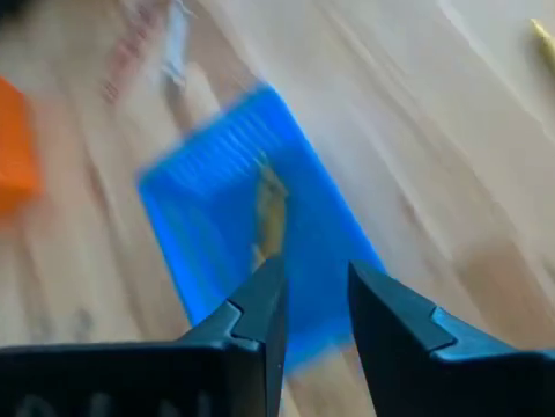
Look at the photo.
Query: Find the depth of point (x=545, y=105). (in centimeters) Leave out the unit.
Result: 22.9
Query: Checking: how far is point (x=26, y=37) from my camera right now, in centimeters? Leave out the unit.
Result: 43.6
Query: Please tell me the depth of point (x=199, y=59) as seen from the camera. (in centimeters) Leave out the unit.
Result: 33.8
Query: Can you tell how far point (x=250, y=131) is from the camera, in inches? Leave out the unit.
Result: 10.2
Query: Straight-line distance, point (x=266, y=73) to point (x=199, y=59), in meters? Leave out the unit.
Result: 0.071
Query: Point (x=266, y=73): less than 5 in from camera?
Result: No.
